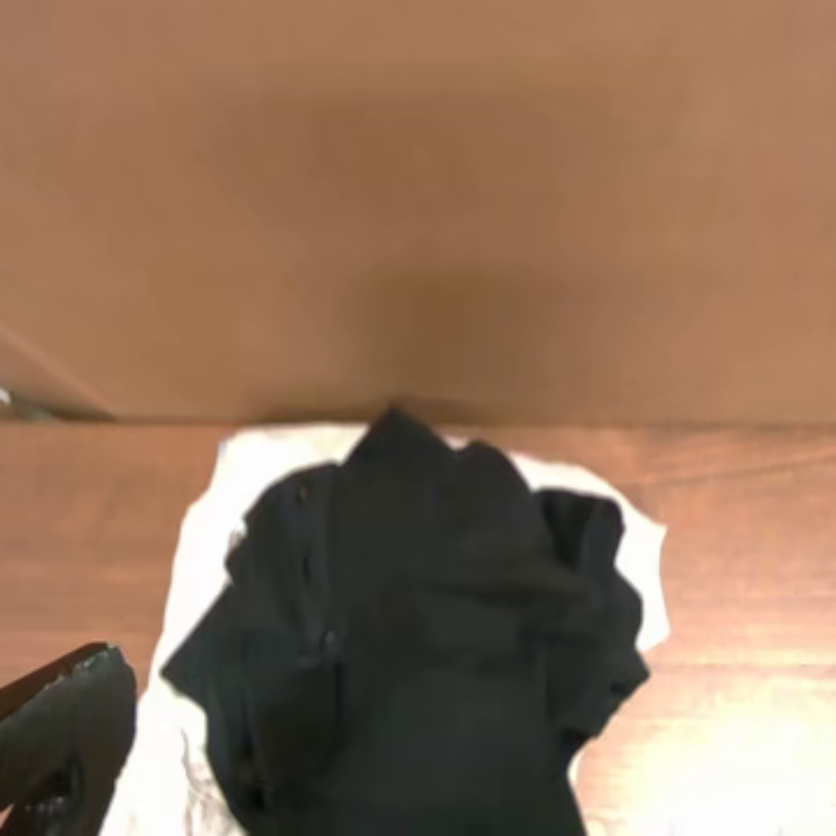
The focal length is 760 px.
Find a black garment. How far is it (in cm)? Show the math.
Pixel: (407, 662)
Endpoints: (232, 582), (597, 733)
Size in the image = sqrt((597 - 232)**2 + (733 - 582)**2) = 395 px
Physical size ~ 19.2 cm
Distance = focal length * physical size / size in the image = 760 * 19.2 / 395 = 36.9 cm
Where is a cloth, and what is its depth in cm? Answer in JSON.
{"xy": [168, 797], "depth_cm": 35.4}
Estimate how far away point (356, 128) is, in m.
0.286
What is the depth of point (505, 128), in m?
0.284
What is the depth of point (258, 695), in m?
0.347
